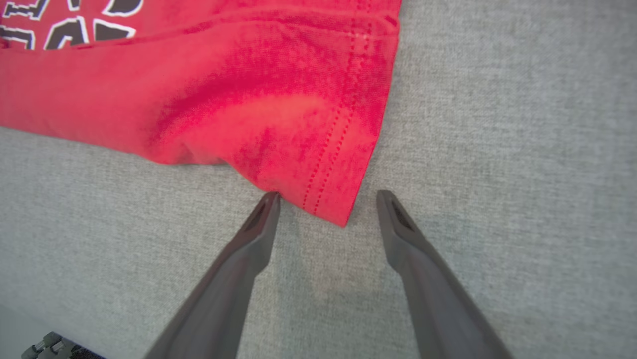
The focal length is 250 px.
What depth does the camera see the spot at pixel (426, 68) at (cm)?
Somewhere near 9.7 centimeters.

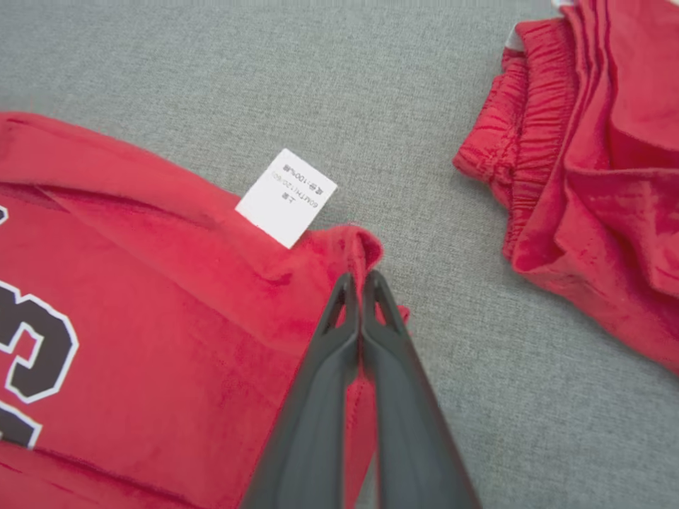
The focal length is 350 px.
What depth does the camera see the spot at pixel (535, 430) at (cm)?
Somewhere near 13.0 centimeters.

